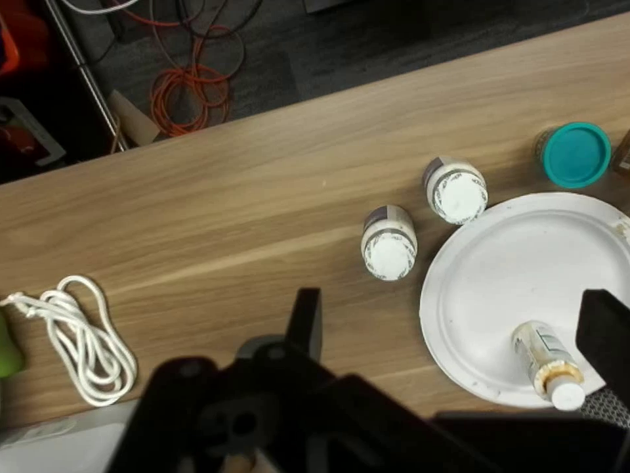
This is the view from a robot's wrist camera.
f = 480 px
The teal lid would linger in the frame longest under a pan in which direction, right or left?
right
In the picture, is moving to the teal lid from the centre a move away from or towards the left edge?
away from
